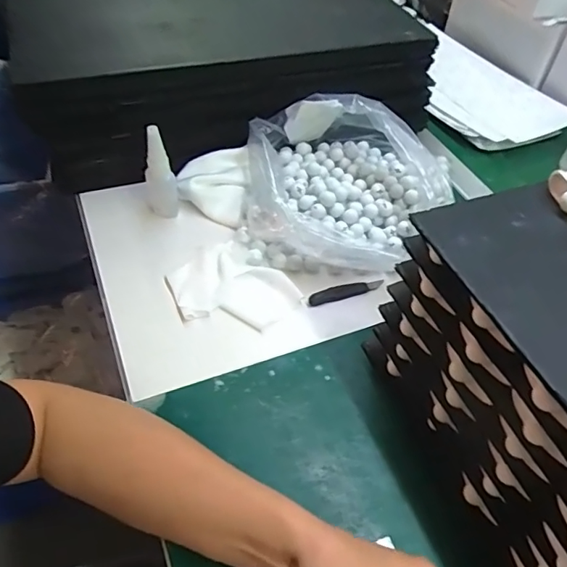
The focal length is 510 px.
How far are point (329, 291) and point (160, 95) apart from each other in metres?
0.270

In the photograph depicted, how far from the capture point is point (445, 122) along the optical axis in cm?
71.1

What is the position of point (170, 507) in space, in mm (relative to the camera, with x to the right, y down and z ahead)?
(-73, 143, 327)

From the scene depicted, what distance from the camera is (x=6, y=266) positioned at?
986mm

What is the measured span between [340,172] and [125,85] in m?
0.258

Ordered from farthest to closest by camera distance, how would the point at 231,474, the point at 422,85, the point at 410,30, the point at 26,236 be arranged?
1. the point at 26,236
2. the point at 422,85
3. the point at 410,30
4. the point at 231,474

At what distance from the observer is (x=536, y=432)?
300 mm

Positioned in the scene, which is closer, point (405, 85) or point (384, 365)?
point (384, 365)

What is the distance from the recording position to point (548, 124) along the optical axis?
0.708 meters

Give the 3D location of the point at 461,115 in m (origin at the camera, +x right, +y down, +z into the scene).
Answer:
(0.256, -0.241, 0.733)

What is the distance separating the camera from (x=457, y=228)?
0.352 meters

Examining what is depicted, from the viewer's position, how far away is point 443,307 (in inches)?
14.73

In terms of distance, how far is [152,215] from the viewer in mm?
567

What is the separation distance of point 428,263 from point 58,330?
921 mm

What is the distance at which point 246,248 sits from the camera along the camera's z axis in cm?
53.2

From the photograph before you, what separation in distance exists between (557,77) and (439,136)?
0.706 feet

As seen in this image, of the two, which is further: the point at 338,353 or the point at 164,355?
the point at 164,355

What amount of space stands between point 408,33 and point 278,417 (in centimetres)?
46.7

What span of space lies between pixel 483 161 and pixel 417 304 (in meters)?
0.416

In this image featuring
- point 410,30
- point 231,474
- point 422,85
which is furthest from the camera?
point 422,85

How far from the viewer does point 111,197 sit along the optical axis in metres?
0.581

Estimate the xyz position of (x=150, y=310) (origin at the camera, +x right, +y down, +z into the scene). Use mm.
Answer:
(-160, 33, 614)

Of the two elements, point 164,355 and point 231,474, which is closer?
point 231,474
